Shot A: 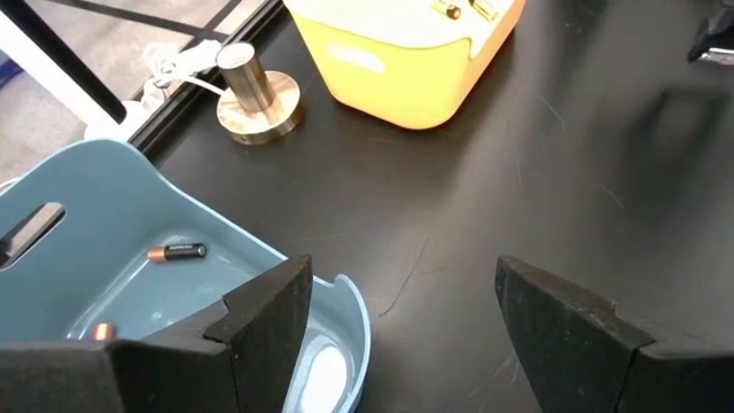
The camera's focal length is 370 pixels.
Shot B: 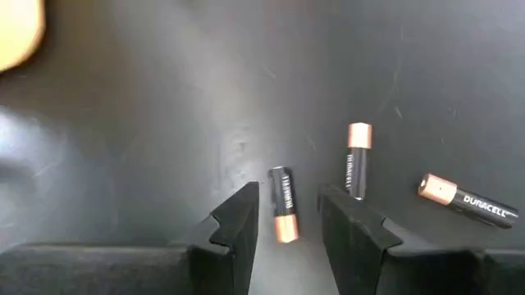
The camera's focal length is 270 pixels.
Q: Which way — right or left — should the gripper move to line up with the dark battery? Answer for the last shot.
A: Right.
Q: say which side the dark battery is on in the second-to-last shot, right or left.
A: Left.
